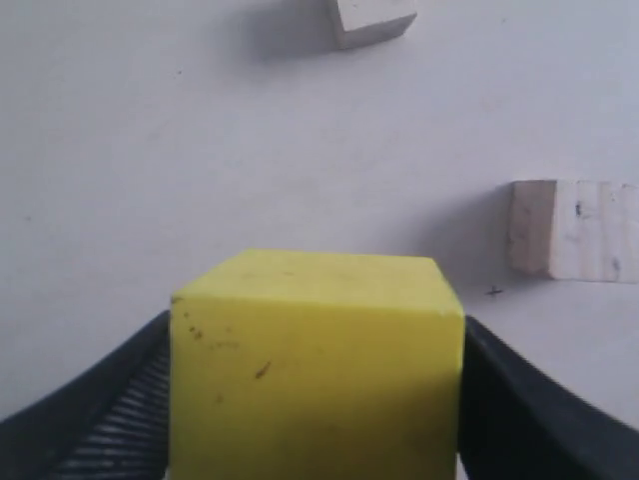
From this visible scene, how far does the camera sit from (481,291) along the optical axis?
301 mm

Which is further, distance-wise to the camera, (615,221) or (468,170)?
(468,170)

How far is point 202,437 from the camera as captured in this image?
0.09 m

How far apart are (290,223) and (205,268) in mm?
57

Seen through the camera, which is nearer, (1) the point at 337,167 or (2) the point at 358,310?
(2) the point at 358,310

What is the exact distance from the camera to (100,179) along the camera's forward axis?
0.939ft

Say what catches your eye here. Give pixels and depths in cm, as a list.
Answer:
- yellow cube (315, 349): 9.0 cm

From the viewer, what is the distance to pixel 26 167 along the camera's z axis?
11.20 inches

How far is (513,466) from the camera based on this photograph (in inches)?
3.08

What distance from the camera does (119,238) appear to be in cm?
28.9

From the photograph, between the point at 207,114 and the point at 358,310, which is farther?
the point at 207,114

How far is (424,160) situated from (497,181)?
46mm

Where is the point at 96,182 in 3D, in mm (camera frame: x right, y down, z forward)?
(-128, -20, 286)

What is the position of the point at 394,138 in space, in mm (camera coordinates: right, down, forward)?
(46, -47, 291)

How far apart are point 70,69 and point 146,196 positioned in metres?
0.08

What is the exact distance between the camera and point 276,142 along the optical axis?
0.947 ft

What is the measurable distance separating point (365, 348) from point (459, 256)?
0.22 metres

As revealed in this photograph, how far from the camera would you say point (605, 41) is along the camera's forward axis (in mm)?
291
